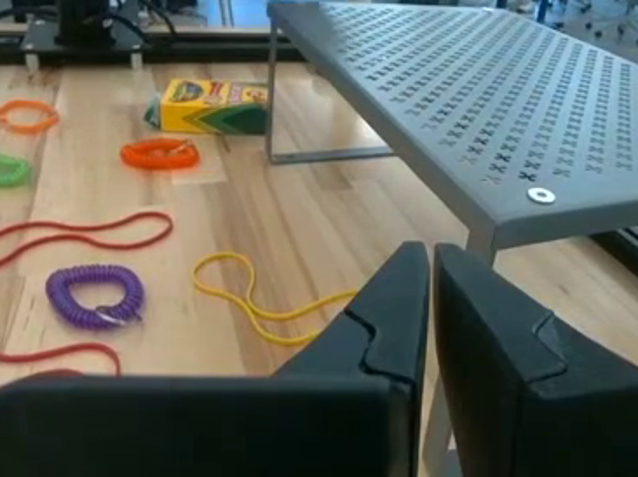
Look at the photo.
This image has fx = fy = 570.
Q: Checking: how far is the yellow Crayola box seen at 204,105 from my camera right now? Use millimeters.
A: approximately 517 mm
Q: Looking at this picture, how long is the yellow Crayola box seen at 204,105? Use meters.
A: approximately 0.094 m
